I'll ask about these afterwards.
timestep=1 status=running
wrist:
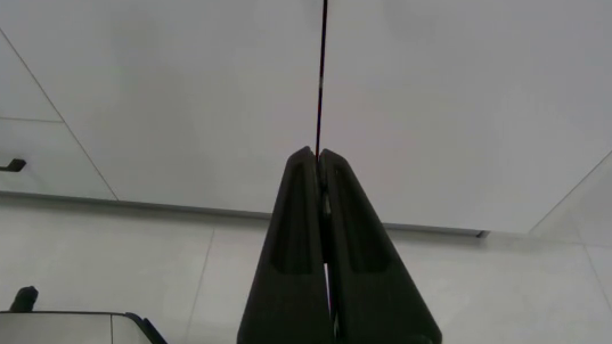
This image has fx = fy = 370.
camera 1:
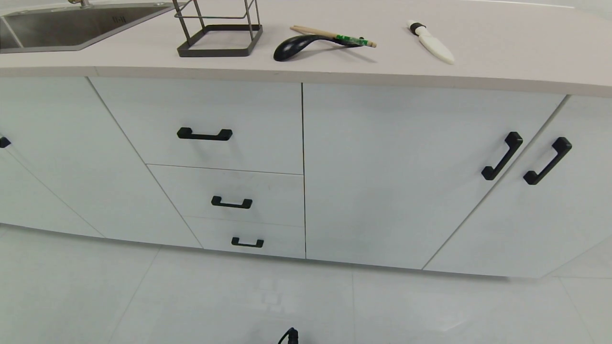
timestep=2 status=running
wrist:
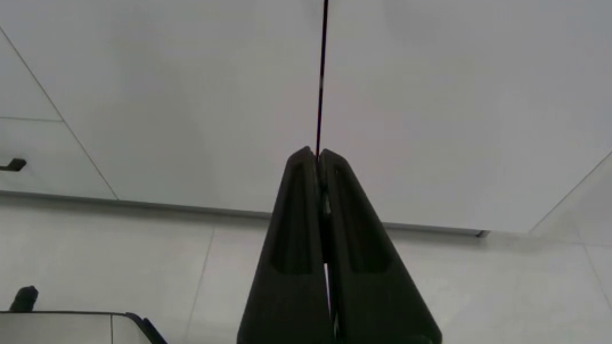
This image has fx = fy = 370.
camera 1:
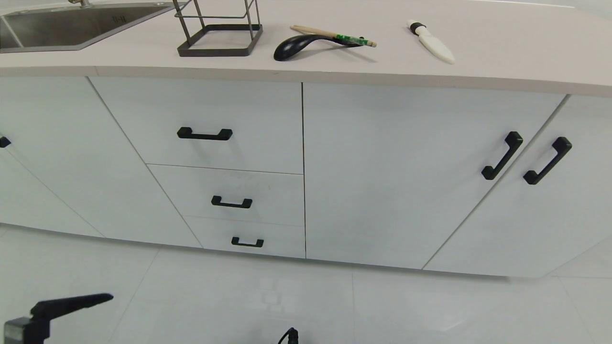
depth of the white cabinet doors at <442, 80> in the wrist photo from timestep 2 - 40.5 cm
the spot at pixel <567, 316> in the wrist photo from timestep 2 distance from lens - 66.9 cm
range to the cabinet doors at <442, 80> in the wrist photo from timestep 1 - 40.5 cm
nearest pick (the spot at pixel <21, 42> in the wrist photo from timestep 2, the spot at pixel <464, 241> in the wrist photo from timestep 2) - the spot at pixel <21, 42> in the wrist photo from timestep 2
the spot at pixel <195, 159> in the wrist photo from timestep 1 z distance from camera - 56.0 cm
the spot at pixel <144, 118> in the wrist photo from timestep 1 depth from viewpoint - 50.1 cm
